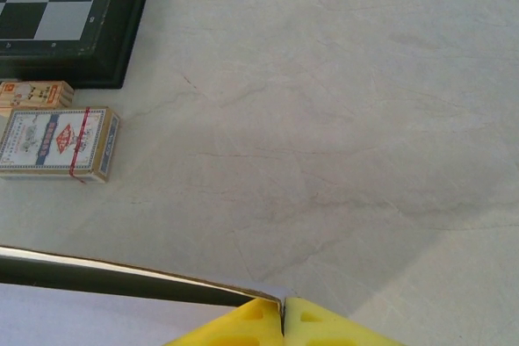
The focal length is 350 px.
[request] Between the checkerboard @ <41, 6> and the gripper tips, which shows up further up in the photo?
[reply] The checkerboard @ <41, 6>.
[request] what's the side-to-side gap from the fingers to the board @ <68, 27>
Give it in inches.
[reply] Left 6.8 in.
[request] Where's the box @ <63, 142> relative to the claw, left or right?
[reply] Left.
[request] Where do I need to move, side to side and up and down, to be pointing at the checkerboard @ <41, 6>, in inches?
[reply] Left 8.0 in, up 3.2 in.
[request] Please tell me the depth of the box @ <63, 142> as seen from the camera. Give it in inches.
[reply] About 10.5 in.
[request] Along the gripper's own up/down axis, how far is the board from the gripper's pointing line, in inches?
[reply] Up 2.6 in.
